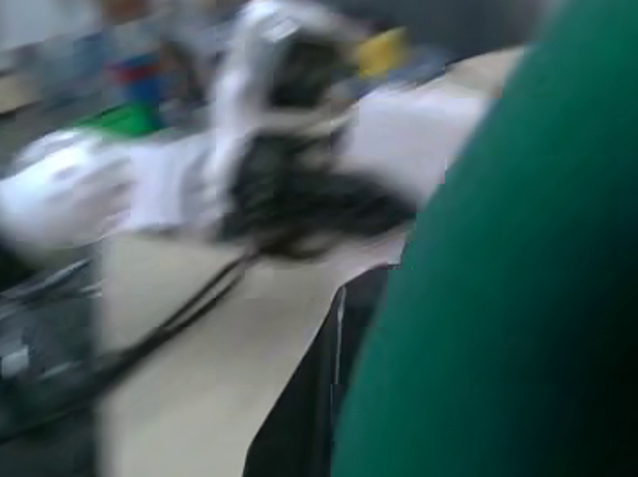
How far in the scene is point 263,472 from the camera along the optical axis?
68 mm

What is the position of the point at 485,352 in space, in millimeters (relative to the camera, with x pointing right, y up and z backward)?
(12, -8, -49)

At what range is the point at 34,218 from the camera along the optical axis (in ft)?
1.265

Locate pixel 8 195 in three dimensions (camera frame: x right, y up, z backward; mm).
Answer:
(-165, 23, -388)

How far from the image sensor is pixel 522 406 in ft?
0.163

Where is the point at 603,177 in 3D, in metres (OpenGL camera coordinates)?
(0.019, 0.004, -0.045)

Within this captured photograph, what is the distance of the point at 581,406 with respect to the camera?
0.050 meters

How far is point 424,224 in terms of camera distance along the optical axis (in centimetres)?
5.5

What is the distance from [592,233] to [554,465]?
1.9cm

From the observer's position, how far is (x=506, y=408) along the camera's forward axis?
5.0cm

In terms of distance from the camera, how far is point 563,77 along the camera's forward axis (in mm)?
45

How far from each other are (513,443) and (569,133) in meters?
0.023

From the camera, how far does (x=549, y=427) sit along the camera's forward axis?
1.98 inches

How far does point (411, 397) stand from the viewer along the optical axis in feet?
0.172
